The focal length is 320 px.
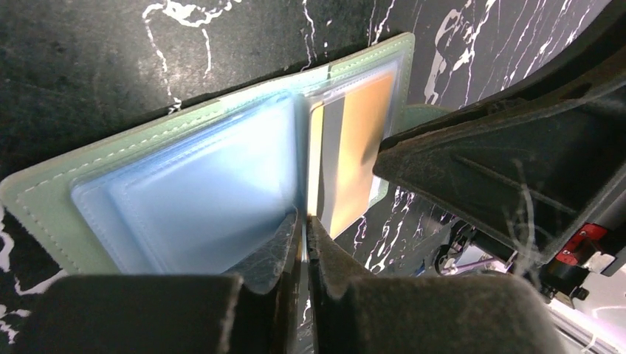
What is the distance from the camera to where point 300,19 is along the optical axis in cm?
10.6

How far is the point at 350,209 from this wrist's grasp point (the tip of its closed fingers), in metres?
0.039

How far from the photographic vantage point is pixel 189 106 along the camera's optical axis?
9.6 cm

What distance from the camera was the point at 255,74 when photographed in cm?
10.5

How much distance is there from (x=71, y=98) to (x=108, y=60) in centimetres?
1.2

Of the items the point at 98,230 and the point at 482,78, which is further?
the point at 482,78

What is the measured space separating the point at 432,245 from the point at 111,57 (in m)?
0.379

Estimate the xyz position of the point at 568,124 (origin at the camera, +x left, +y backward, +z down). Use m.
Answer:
(-0.096, -0.116, -0.021)

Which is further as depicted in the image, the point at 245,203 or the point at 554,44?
the point at 554,44

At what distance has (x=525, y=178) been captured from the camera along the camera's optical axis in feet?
0.418

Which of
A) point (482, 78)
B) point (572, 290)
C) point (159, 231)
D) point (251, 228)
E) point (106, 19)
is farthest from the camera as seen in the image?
point (572, 290)

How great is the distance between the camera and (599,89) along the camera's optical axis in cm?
10.4

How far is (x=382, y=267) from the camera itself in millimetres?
292

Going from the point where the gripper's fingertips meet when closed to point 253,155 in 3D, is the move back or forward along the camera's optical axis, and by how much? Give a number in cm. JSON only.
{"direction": "back", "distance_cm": 3.5}

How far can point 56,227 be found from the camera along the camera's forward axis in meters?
0.083

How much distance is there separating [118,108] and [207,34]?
31 millimetres

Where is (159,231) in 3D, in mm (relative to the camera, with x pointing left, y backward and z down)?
(47, -102, 16)

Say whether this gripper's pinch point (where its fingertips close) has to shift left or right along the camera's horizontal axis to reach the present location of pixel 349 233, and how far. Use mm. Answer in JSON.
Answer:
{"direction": "right", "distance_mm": 30}

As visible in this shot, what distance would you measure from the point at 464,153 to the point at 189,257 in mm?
118

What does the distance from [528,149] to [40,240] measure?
0.164 meters

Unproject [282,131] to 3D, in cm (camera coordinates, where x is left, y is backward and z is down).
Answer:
(0.9, -11.8, -1.8)

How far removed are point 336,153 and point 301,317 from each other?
5.47 inches

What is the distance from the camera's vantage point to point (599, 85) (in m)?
0.104

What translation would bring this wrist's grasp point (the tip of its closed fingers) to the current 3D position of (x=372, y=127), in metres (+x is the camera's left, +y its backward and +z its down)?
(-0.034, -0.004, -0.043)

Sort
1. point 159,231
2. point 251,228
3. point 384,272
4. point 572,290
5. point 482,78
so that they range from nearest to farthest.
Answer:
1. point 159,231
2. point 251,228
3. point 482,78
4. point 384,272
5. point 572,290

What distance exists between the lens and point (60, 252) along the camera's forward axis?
0.284ft

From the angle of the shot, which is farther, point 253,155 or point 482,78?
point 482,78
